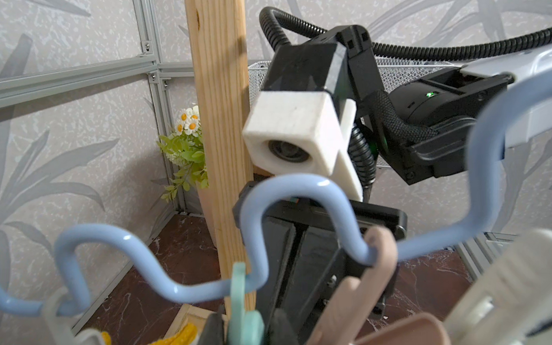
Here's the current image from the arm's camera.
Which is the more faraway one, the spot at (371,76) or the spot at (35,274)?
the spot at (35,274)
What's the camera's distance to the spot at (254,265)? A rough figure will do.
about 3 inches
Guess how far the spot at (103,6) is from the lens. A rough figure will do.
about 19 inches
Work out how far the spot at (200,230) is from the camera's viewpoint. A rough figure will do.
about 26 inches
